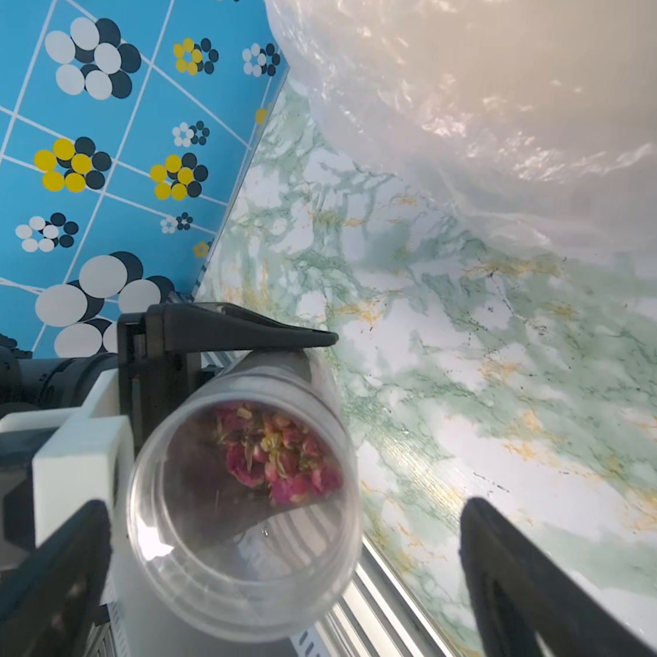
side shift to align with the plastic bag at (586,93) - right by 8 cm
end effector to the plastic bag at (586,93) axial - 6 cm
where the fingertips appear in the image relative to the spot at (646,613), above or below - above
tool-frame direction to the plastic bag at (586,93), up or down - up
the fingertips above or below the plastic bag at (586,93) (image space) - below
